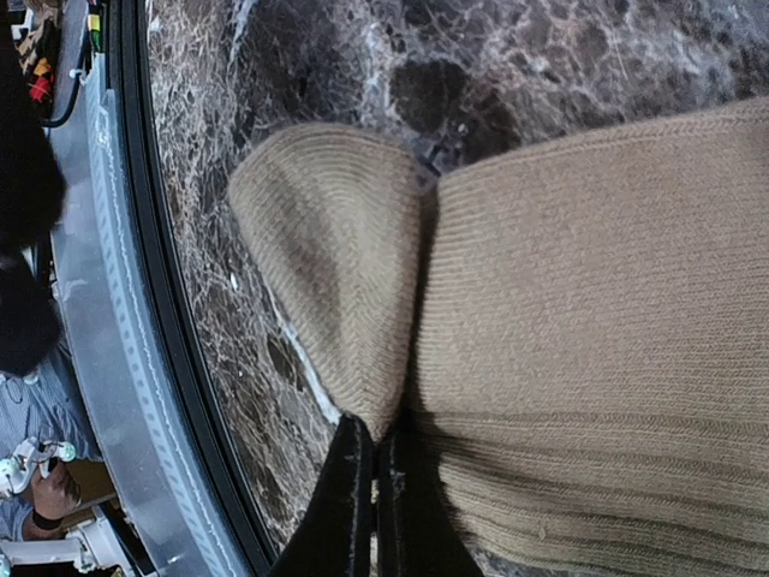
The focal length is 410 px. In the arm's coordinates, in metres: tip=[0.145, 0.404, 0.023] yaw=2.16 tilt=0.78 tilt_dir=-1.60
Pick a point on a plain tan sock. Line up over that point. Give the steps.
Plain tan sock: pixel (578, 301)
Where the gripper would land: (396, 424)
Error right in the image ≈ 0.035 m
Error up in the image ≈ 0.032 m
Image right, in the arm's axes = (cos(yaw), sin(yaw)) = (cos(2.16), sin(2.16)) = (-0.556, 0.831)
Image up, in the arm's axes = (-sin(yaw), cos(yaw)) = (-0.831, -0.556)
Move = error right × image right + error up × image up = 0.035 × (-0.556, 0.831) + 0.032 × (-0.831, -0.556) = (-0.046, 0.011) m
Target = tip + move = (0.145, 0.404) + (-0.046, 0.011) = (0.099, 0.415) m
Length of the move = √((-0.046)² + 0.011²) = 0.047 m
Already lined up (within 0.02 m)? 0.047 ≥ 0.02, so no
